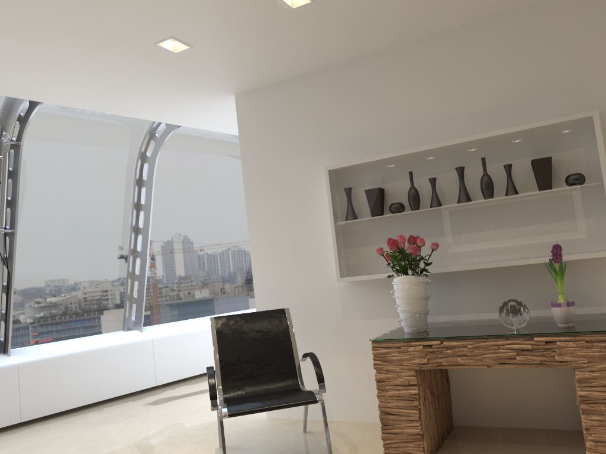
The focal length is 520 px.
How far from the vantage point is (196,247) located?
737 centimetres

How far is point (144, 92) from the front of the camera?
4.51 m

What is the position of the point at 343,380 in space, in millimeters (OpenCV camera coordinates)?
(327, 1243, 4231)

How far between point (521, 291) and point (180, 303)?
4917mm

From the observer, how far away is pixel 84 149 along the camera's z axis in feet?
19.4

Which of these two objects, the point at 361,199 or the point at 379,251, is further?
the point at 361,199

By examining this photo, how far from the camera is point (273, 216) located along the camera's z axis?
4.58 metres

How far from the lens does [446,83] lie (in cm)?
391

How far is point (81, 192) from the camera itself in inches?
237

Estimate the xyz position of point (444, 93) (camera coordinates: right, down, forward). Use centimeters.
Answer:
(105, -100, 392)

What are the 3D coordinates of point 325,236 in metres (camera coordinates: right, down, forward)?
(0.19, 0.08, 4.34)

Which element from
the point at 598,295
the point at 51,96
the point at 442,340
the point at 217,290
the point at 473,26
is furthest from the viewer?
the point at 217,290

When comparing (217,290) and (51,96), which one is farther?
(217,290)

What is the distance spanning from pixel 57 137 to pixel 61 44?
7.85ft

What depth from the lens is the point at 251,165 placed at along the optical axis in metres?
4.70

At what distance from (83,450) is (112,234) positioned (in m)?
2.82

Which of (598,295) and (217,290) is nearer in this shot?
(598,295)

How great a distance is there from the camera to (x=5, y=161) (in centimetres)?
508

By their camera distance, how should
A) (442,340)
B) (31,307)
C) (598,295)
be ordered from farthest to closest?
(31,307), (598,295), (442,340)

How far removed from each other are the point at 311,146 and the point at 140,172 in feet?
9.66

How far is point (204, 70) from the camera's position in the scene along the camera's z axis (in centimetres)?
417

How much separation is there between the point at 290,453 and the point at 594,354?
2029 millimetres

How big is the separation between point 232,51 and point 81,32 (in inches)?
41.1
